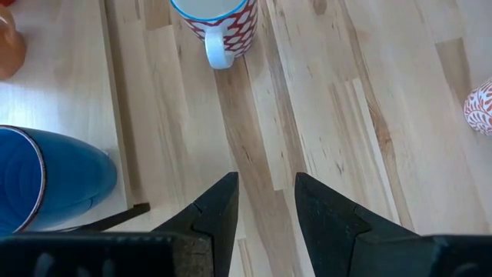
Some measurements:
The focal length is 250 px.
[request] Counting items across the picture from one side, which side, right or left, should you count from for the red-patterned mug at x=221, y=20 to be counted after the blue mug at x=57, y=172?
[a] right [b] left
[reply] b
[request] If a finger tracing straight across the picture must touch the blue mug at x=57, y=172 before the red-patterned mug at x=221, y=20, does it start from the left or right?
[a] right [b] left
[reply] b
